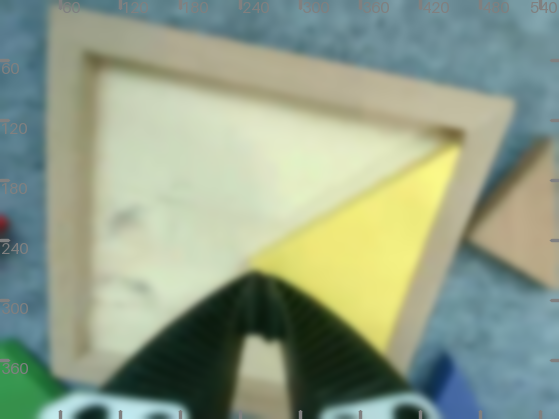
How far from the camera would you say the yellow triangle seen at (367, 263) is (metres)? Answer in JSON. {"result_m": 0.12}
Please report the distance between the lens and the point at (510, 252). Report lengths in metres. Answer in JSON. {"result_m": 0.11}
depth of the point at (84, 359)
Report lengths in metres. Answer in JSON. {"result_m": 0.14}
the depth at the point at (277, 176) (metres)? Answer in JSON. {"result_m": 0.12}
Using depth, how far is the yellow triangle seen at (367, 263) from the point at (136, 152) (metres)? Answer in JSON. {"result_m": 0.08}
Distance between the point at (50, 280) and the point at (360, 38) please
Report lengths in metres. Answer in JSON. {"result_m": 0.12}
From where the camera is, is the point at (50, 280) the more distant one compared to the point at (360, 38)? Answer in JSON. {"result": true}
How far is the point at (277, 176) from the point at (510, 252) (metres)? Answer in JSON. {"result_m": 0.07}
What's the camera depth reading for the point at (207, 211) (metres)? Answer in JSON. {"result_m": 0.12}
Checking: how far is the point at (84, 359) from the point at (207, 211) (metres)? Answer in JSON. {"result_m": 0.07}
